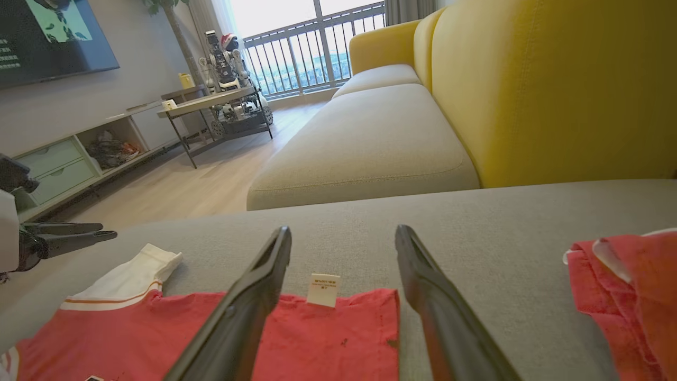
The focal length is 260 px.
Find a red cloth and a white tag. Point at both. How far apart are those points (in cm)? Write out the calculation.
Red cloth: at (328, 339), depth ≈ 21.1 cm
White tag: at (323, 289), depth ≈ 25.7 cm
Gap across the image ≈ 2.4 cm
Depth gap = 25.7 - 21.1 = 4.6 cm
Straight-line distance = √(gap across the image² + depth gap²) = √(2.4² + 4.6²) = 5.2 cm
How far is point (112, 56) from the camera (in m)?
2.229
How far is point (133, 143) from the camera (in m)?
2.180
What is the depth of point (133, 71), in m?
2.438
